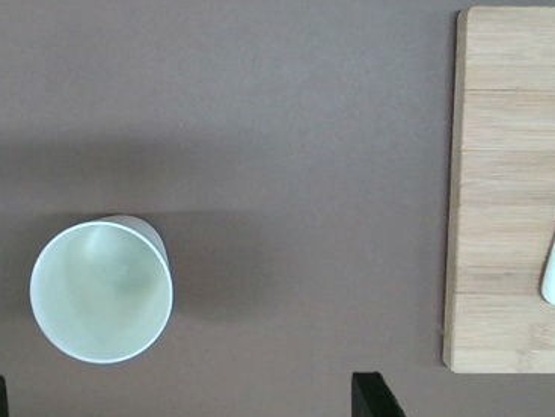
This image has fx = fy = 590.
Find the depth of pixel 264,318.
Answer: In camera coordinates, pixel 264,318 has a depth of 399 millimetres.
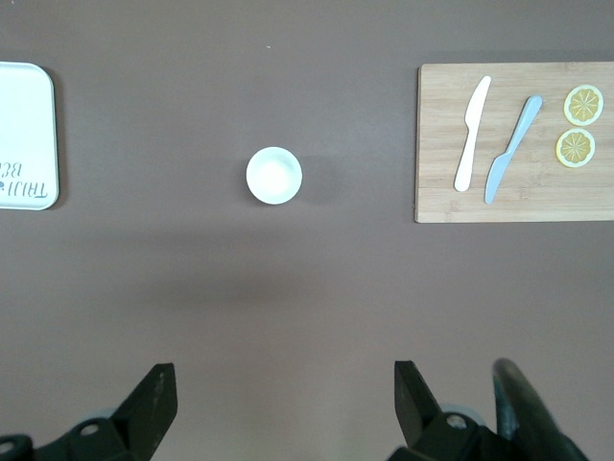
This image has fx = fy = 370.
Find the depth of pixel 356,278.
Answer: In camera coordinates, pixel 356,278 has a depth of 608 millimetres.
